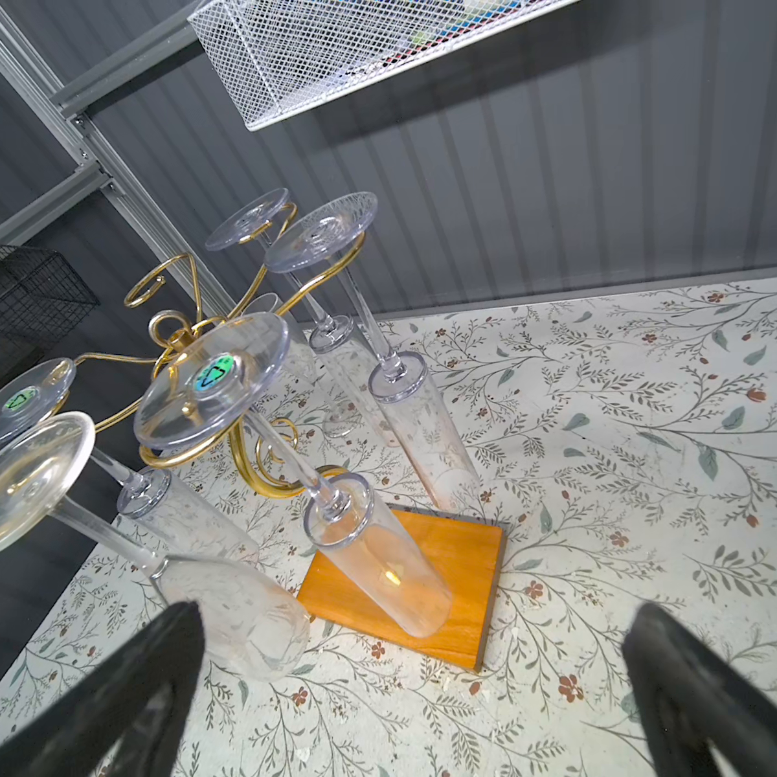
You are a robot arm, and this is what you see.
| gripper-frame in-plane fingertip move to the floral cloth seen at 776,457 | 335 millimetres to the right, 151 millimetres down |
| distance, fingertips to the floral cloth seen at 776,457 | 450 millimetres |
